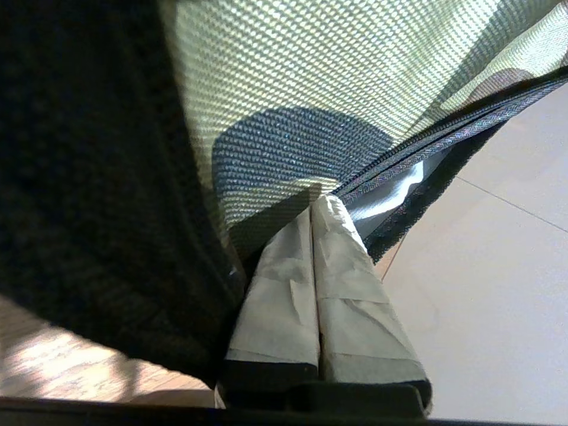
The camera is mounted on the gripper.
The distance from the camera to point (500,354) is 65 centimetres.
The distance between the lens and point (463,309) is 69 centimetres.
Point (539,155) lies at roughly 64 centimetres from the camera.
Measured point to point, point (500,354) and point (526,129) are 38 centimetres apart.
In camera coordinates, point (517,278) has a depth of 69 centimetres.
The camera sees point (526,129) at a depth of 65 centimetres.
